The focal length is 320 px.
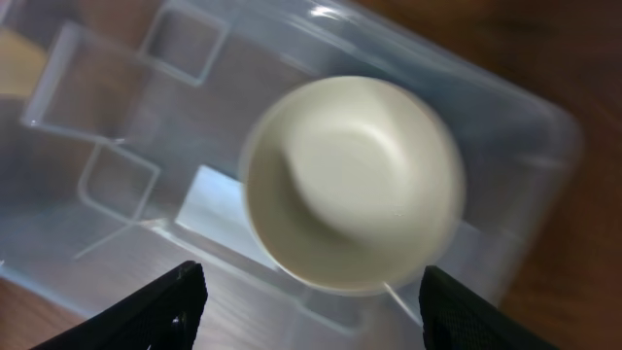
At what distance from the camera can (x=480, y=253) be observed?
13.83 inches

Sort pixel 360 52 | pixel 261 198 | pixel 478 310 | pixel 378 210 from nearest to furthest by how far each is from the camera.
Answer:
pixel 478 310, pixel 261 198, pixel 378 210, pixel 360 52

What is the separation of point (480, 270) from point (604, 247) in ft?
0.46

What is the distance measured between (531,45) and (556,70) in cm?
3.9

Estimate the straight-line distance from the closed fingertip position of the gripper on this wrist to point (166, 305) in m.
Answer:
0.04

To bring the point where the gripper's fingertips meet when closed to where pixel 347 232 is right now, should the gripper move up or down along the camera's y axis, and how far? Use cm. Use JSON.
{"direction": "down", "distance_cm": 2.3}

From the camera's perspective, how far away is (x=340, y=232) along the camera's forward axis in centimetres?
31.2

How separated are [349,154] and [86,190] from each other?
30.2 centimetres

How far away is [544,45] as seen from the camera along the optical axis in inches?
13.46

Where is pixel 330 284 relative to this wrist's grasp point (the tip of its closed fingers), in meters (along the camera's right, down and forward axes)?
(0.019, 0.054, 0.158)

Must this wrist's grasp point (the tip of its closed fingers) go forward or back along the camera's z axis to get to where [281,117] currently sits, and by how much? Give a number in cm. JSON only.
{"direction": "forward", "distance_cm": 16.4}

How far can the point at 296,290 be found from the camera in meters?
0.36

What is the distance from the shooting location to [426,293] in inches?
3.56

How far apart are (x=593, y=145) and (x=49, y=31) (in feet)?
2.04

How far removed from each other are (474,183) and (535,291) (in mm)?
140

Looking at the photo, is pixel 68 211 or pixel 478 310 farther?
pixel 68 211

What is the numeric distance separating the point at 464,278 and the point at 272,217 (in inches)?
9.17

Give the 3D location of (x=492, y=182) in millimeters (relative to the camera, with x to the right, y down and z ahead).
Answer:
(205, 10, 348)

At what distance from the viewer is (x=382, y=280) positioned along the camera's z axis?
25.2cm

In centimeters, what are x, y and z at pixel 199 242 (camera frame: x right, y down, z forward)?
(-12.4, 7.8, 35.9)

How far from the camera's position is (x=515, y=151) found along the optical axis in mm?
347

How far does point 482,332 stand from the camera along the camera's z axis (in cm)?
6.1

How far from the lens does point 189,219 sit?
1.173 feet

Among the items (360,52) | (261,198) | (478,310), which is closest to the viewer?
(478,310)

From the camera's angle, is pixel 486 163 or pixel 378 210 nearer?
pixel 378 210

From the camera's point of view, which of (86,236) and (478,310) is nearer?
(478,310)

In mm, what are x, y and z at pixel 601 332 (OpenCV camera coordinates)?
(327, 178, 351)
